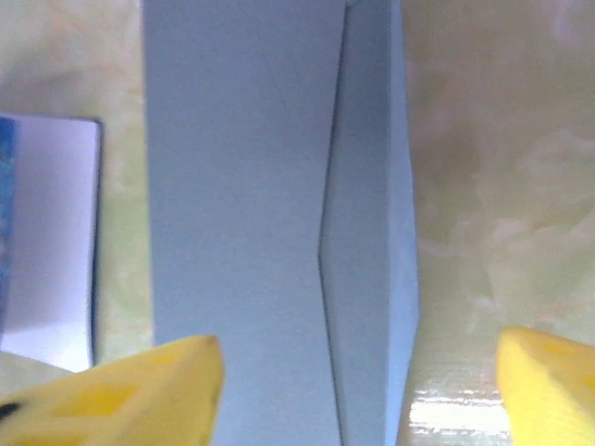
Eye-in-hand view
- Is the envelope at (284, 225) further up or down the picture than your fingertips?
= Up
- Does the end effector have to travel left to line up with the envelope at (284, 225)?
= Yes
